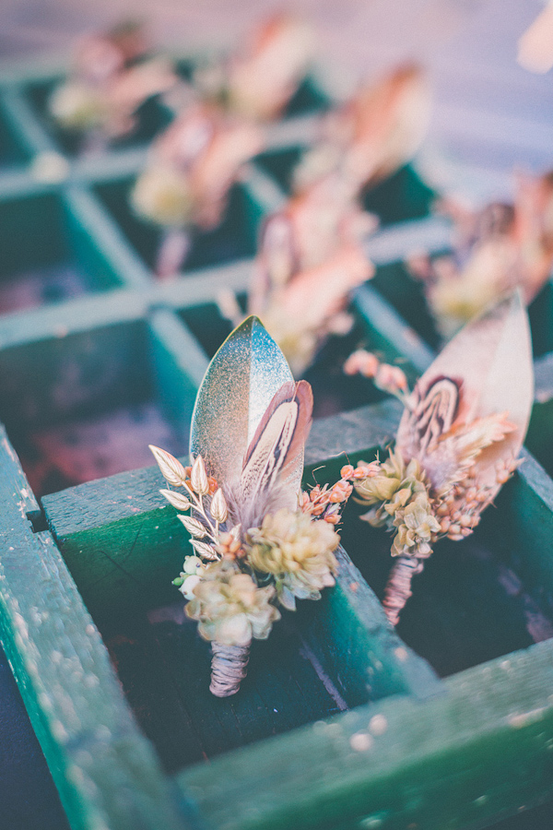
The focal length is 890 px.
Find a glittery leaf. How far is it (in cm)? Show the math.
Location: (236, 399)
Edge pixels: (212, 475), (260, 322)
Size in the image = √((260 − 212)² + (475 − 322)²) = 160 px
Real size ≈ 4.5 cm
Distance from the camera = focal length × real size ÷ size in the image = 890 × 4.5 ÷ 160 = 25.0 cm
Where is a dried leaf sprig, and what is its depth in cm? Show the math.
Location: (446, 442)
Edge pixels: (385, 610), (515, 295)
Size in the image = √((515 − 385)² + (610 − 295)²) = 341 px
Real size ≈ 10.2 cm
Distance from the camera = focal length × real size ÷ size in the image = 890 × 10.2 ÷ 341 = 26.6 cm
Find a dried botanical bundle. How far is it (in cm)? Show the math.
Location: (250, 503)
Edge pixels: (233, 693), (252, 317)
Size in the image = √((252 − 233)² + (693 − 317)²) = 376 px
Real size ≈ 10.3 cm
Distance from the camera = focal length × real size ÷ size in the image = 890 × 10.3 ÷ 376 = 24.4 cm
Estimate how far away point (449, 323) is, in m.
0.371
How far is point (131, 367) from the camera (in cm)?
35.8
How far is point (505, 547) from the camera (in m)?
0.300
